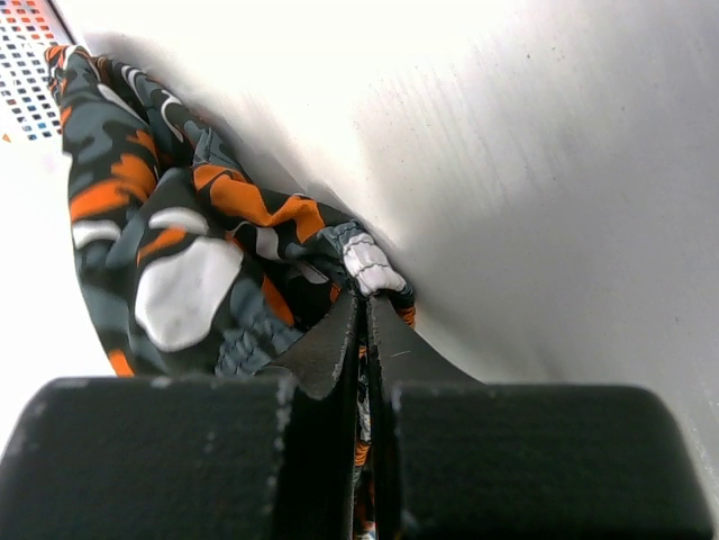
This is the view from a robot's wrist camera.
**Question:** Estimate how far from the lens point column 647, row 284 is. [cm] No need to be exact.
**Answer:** 8 cm.

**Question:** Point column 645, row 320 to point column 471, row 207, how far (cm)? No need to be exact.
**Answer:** I'd say 4 cm.

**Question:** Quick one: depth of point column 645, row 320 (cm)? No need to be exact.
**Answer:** I'd estimate 8 cm.

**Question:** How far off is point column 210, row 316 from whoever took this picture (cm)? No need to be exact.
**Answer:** The depth is 16 cm.

